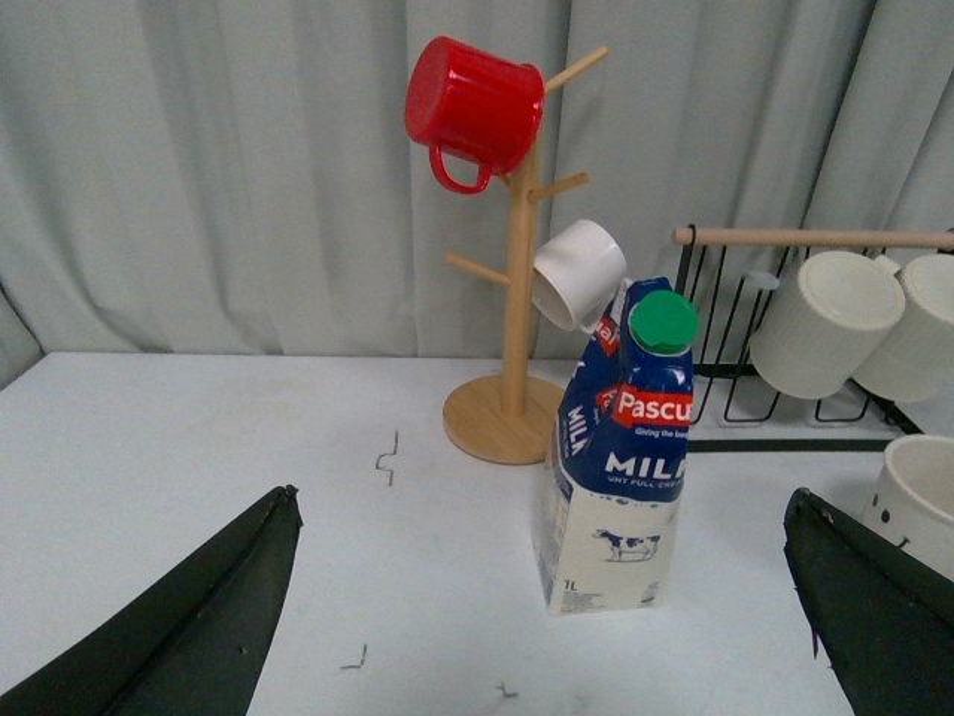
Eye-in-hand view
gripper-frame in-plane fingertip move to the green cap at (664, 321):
Right: 8 cm / down: 5 cm.
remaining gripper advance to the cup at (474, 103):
31 cm.
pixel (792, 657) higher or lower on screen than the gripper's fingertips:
Lower.
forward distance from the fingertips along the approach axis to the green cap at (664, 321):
18 cm.
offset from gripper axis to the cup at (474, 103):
Left: 1 cm / up: 3 cm.
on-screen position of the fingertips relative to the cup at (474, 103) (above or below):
Below.
